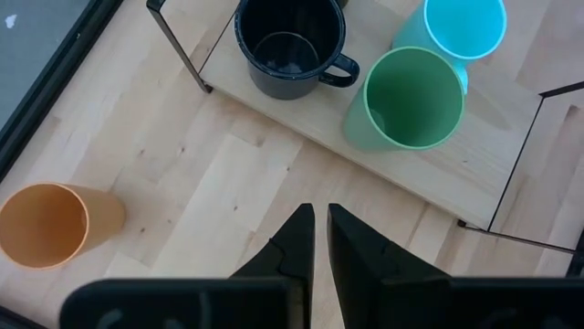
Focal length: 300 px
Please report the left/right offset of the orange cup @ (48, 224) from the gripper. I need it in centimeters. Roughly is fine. Left: 27 cm.
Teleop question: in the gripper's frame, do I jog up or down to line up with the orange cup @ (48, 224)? Down.
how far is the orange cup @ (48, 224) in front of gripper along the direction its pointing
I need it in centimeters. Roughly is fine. 17 cm.
